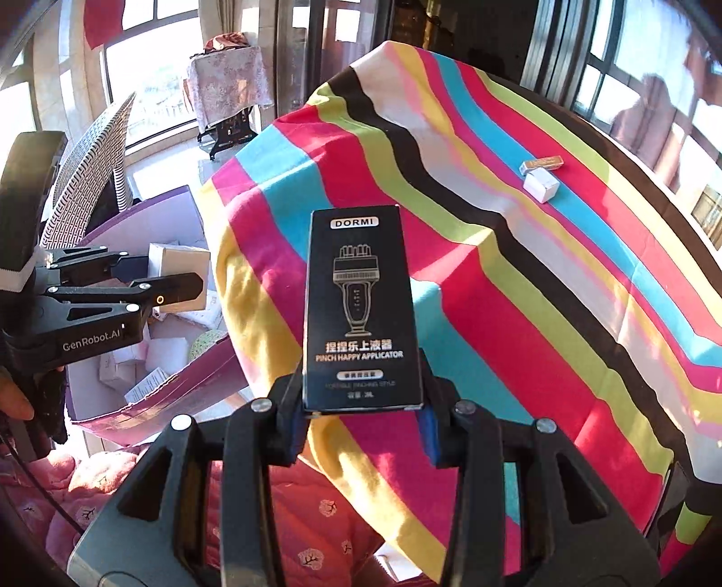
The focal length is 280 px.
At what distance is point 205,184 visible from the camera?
0.976 feet

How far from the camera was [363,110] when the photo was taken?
351 mm

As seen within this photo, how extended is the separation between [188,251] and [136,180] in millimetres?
2196

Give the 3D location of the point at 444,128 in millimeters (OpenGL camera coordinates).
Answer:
(129, 250, -392)

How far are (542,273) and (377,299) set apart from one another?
24.2 cm

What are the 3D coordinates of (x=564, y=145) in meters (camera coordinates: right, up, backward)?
(0.369, 0.253, -0.371)

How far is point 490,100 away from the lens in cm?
43.3

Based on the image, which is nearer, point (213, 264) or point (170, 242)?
point (213, 264)

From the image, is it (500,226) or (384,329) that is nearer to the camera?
(384,329)

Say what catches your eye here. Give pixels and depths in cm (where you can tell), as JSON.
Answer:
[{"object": "striped tablecloth", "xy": [497, 294], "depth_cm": 22.8}, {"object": "draped side table", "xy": [230, 77], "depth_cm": 116.9}, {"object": "small gold box", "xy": [544, 164], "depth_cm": 36.0}, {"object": "black DORMI applicator carton", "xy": [361, 307], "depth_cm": 9.9}, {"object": "patterned chair", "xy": [90, 172]}, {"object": "small white box", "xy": [540, 185], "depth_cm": 34.7}]

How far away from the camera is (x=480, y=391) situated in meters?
0.170

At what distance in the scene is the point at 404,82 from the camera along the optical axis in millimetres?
345

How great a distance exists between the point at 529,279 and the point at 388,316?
217 millimetres

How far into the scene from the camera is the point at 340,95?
1.084 ft

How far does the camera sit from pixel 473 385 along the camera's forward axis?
172 millimetres

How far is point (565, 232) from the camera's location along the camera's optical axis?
32.1 cm

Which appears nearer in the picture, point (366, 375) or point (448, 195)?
point (366, 375)

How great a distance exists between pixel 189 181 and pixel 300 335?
1769 millimetres
